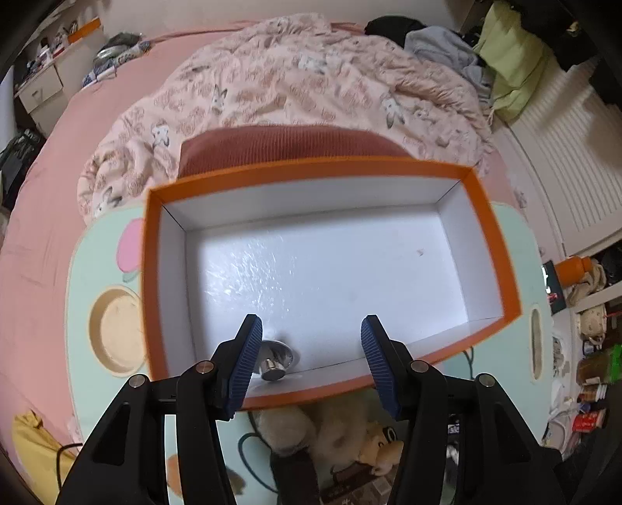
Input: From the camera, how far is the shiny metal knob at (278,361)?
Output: The shiny metal knob at (278,361) is at a depth of 151 mm.
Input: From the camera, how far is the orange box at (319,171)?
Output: The orange box at (319,171) is at a depth of 147 mm.
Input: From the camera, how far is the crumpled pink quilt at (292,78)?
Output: The crumpled pink quilt at (292,78) is at a depth of 363 mm.
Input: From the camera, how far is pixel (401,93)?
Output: Pixel (401,93) is at a depth of 568 mm.
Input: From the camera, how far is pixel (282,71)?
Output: Pixel (282,71) is at a depth of 358 mm.
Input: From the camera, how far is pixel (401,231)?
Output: Pixel (401,231) is at a depth of 203 mm.
